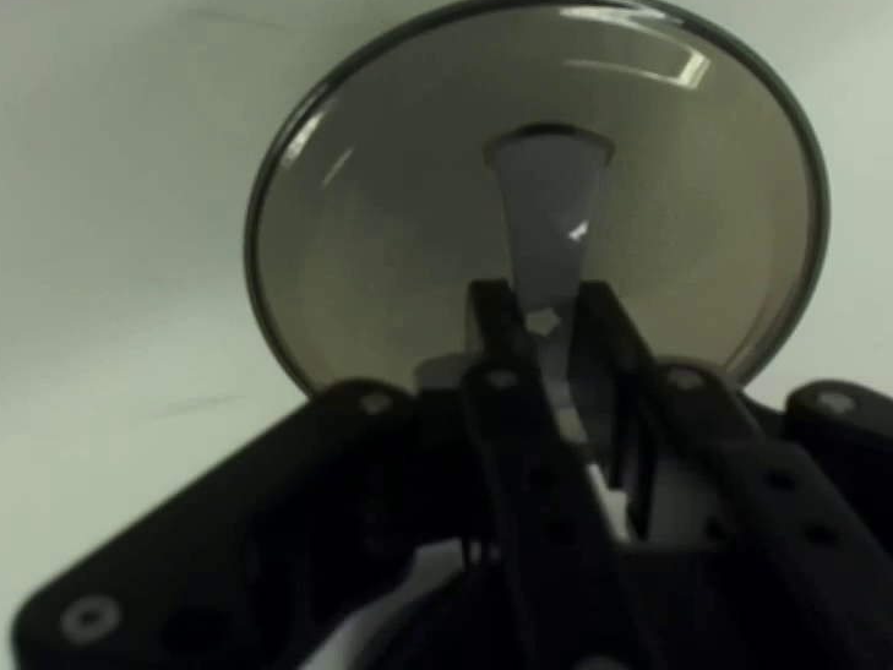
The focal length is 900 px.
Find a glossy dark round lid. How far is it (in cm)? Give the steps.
Pixel: (377, 218)
Edges: (253, 194), (824, 181)
Size in pixels = sqrt((824 - 253)^2 + (194 - 181)^2) = 571 px
Actual size: about 11.1 cm
Distance = focal length * actual size / size in pixels = 900 * 11.1 / 571 = 17.5 cm
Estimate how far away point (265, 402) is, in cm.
24.9
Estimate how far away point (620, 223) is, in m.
0.177
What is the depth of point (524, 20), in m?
0.163
